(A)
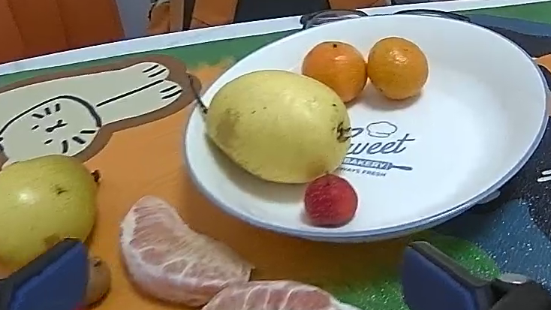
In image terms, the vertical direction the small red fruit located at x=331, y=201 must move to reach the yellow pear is up.
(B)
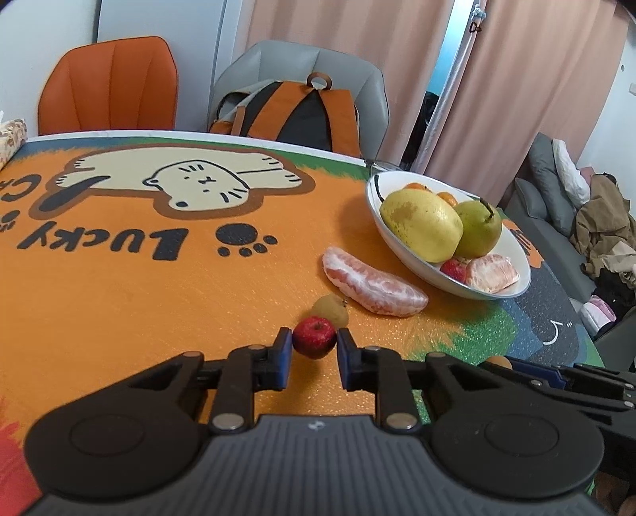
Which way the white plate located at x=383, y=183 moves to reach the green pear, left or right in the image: right.
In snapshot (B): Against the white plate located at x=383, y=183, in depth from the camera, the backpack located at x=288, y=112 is farther.
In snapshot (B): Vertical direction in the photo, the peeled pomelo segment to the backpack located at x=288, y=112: up.
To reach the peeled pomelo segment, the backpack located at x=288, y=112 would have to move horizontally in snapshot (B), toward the right.
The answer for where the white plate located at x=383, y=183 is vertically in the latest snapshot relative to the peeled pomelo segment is up.
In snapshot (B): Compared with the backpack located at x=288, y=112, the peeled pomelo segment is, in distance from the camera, closer.
